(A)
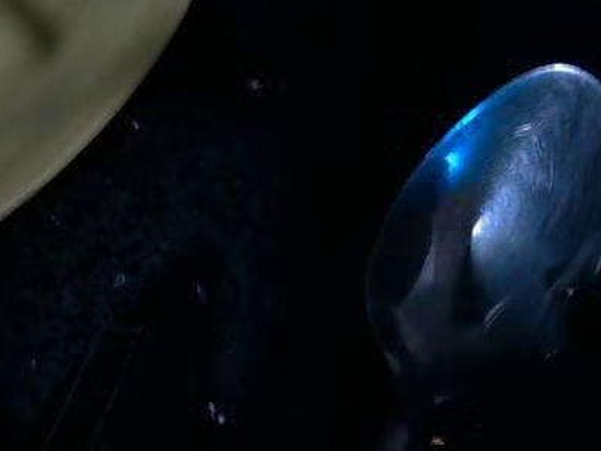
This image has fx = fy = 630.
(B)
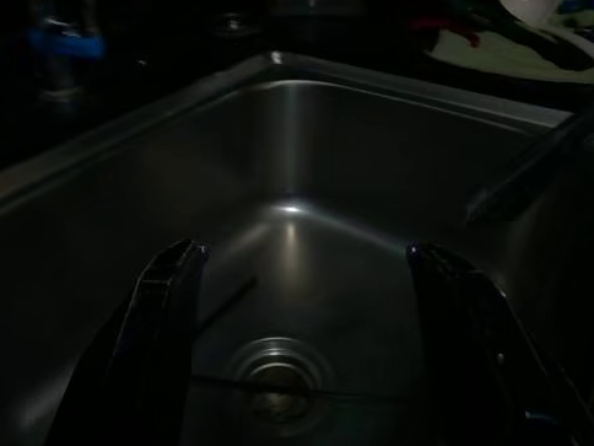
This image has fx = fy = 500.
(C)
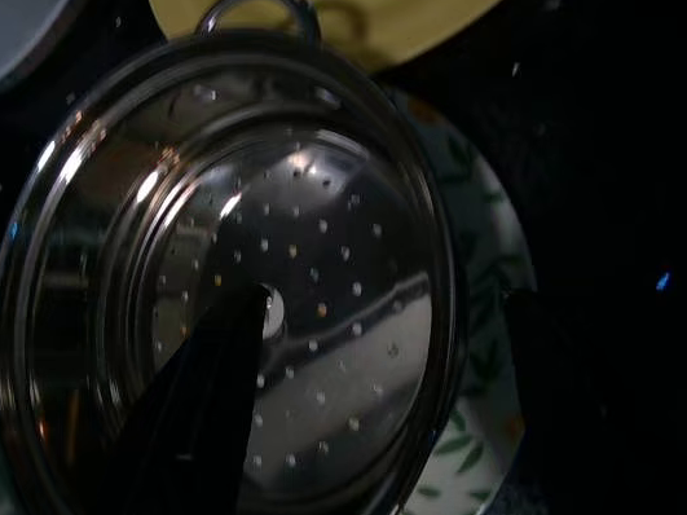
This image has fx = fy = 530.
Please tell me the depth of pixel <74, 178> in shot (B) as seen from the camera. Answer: The range from the camera to pixel <74, 178> in shot (B) is 41.1cm.
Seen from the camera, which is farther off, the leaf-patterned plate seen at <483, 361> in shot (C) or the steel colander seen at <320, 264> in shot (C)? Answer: For the leaf-patterned plate seen at <483, 361> in shot (C) versus the steel colander seen at <320, 264> in shot (C), the deeper object is the steel colander.
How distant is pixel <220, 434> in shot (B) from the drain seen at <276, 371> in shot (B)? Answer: The 3D distance between the drain seen at <276, 371> in shot (B) and pixel <220, 434> in shot (B) comes to 8.1cm.
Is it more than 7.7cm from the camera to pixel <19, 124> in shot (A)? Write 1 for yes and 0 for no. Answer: 1
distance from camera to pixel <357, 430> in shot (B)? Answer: Looking through the camera, pixel <357, 430> in shot (B) is about 45.6cm away.
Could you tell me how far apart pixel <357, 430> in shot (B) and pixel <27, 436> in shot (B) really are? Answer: The segment joining pixel <357, 430> in shot (B) and pixel <27, 436> in shot (B) has a length of 28.1cm.
